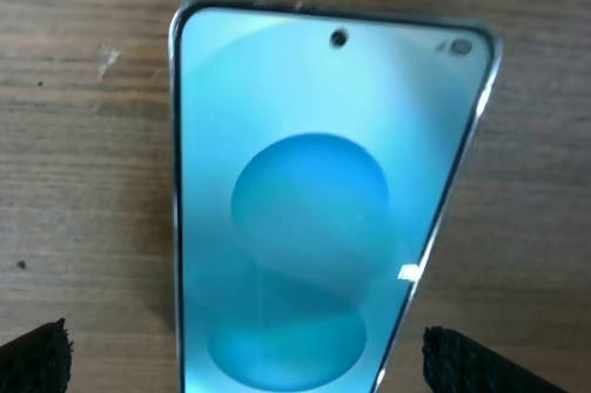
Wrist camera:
The phone is placed, relative to the silver strip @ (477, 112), to the left in this shot.
best vertical move in the frame to get closer to the silver strip: up
